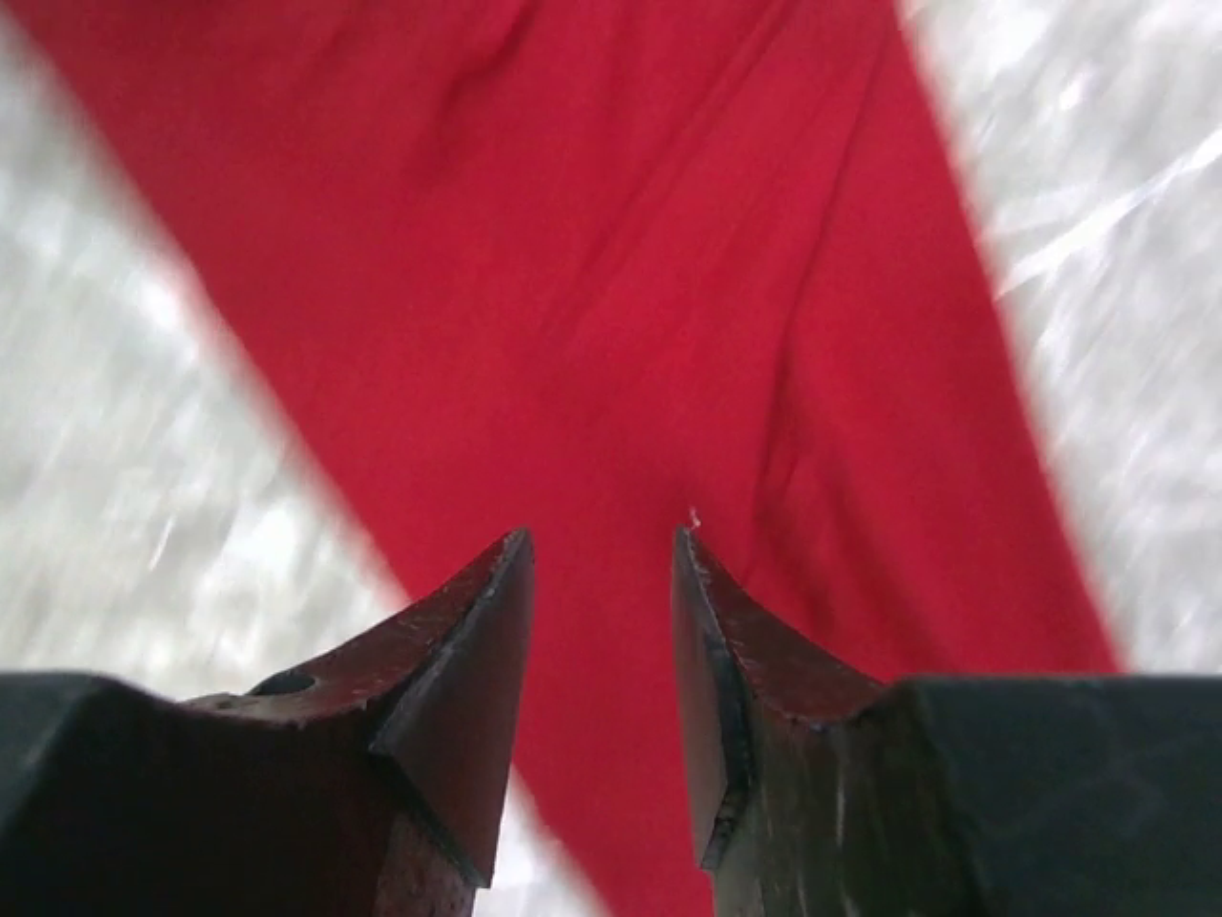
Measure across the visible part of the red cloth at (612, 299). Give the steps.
Real size: about 23.3 cm
Opposite edges: (337, 481), (921, 97)
Apparent size = sqrt((921 - 337)^2 + (481 - 97)^2) = 699 px
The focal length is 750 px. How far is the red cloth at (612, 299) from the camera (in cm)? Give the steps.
Depth = focal length * real size / apparent size = 750 * 23.3 / 699 = 25.0 cm
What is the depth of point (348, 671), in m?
0.080
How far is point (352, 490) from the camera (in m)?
0.253
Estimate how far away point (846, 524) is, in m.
0.268
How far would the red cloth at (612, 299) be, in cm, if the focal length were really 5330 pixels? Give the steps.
Depth = focal length * real size / apparent size = 5330 * 23.3 / 699 = 177.7 cm
